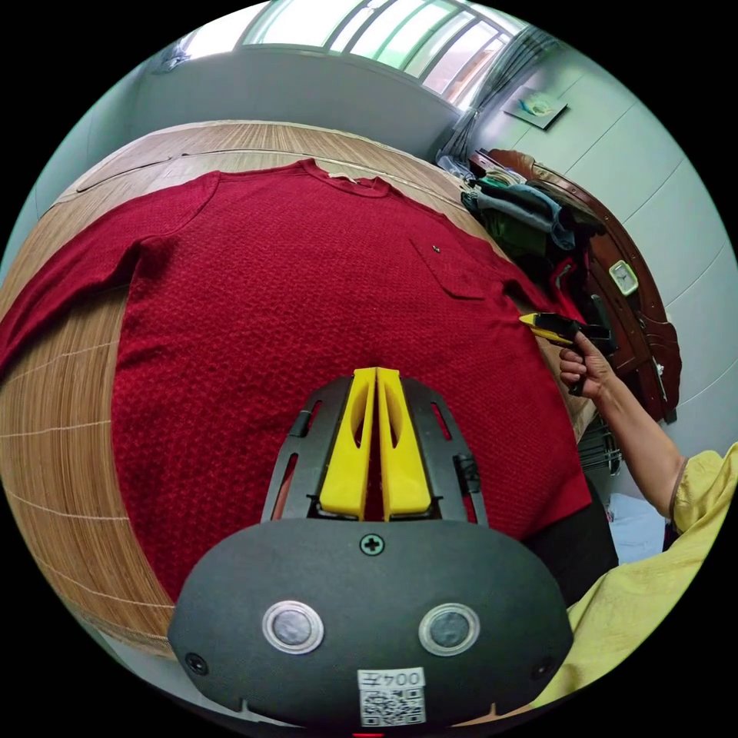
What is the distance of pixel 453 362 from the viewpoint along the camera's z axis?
0.748 feet

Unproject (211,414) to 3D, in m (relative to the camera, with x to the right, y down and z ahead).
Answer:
(-0.103, 0.024, 0.116)

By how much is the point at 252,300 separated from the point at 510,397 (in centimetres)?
30.7

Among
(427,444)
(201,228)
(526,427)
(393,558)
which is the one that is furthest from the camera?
(526,427)

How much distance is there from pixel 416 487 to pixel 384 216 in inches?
15.80

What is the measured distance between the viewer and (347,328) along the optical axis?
0.617 ft

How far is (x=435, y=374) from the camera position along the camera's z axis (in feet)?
0.688

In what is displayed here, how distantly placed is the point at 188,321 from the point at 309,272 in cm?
12.1

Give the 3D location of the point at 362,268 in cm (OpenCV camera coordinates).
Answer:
(-1.2, -12.4, 23.0)

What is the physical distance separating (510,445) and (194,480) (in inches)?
11.54

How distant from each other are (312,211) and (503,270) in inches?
18.67

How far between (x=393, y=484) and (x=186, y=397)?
0.454 feet

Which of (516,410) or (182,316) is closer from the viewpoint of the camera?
(182,316)

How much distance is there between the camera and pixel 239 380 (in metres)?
0.133

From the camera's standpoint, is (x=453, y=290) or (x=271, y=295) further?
(x=453, y=290)

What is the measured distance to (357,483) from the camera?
6.8 centimetres

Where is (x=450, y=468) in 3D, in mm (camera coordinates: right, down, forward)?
(28, 33, 72)

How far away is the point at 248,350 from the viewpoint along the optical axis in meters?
0.144

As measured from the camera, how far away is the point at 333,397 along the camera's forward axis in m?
0.102

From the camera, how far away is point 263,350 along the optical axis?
14.9 cm

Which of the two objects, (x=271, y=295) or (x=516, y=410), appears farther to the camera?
(x=516, y=410)

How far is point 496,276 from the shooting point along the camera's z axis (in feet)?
1.252

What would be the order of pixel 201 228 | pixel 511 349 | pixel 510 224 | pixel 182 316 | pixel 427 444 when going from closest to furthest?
pixel 427 444
pixel 182 316
pixel 201 228
pixel 511 349
pixel 510 224
